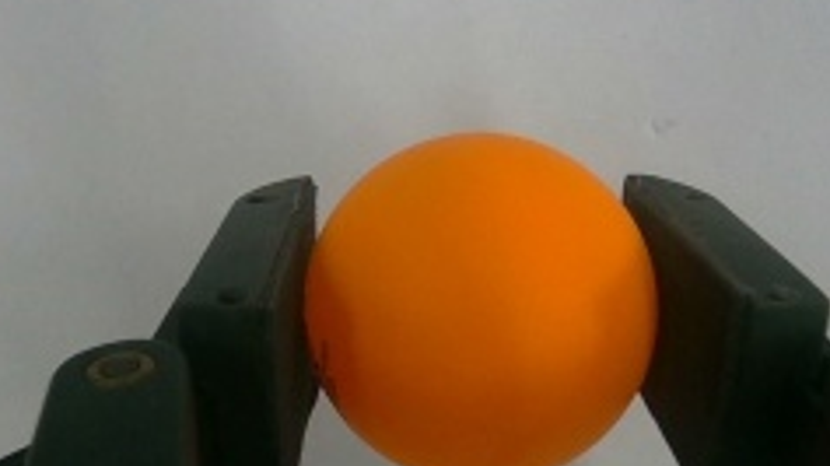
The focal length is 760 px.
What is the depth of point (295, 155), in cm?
14.7
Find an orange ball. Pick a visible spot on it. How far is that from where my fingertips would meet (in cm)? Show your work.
Where the fingertips would meet: pixel (475, 299), depth ≈ 11.2 cm
Orange ball: pixel (481, 303), depth ≈ 7.7 cm
Ahead = object depth − fingertip depth = 7.7 − 11.2 = -3.5 cm
Right of the fingertips ≈ -0.2 cm
Down from the fingertips ≈ -0.2 cm
Total distance = √(ahead² + right² + down²) = √((-3.5)² + (-0.2)² + (-0.2)²) = 3.5 cm
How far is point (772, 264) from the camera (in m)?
0.080
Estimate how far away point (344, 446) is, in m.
0.148
